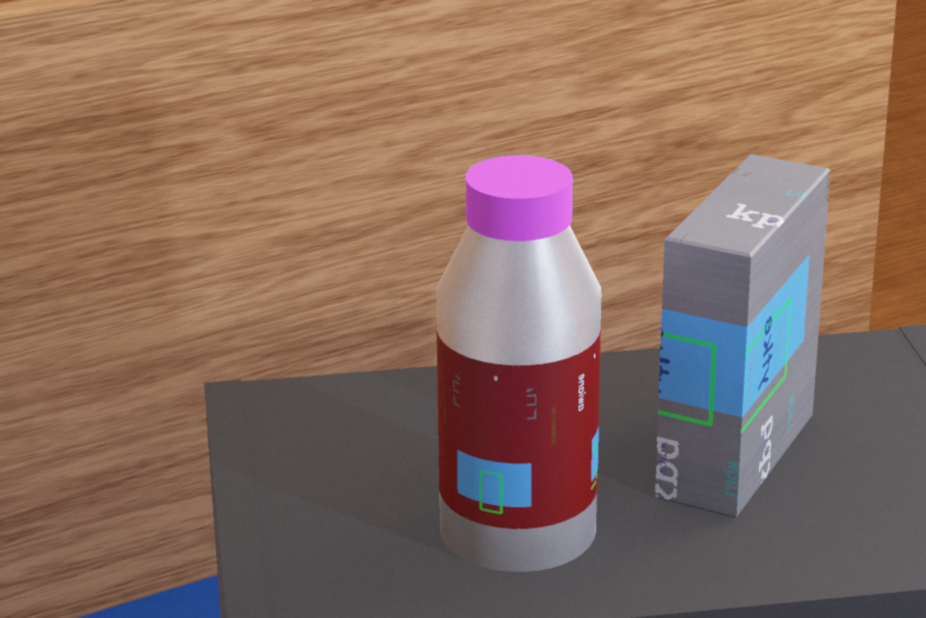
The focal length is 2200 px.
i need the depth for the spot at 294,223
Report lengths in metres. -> approximately 1.090 m
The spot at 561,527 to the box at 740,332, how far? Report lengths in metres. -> approximately 0.078 m
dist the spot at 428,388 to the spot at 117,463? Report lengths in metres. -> approximately 0.383 m
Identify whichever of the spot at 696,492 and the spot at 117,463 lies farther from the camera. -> the spot at 117,463
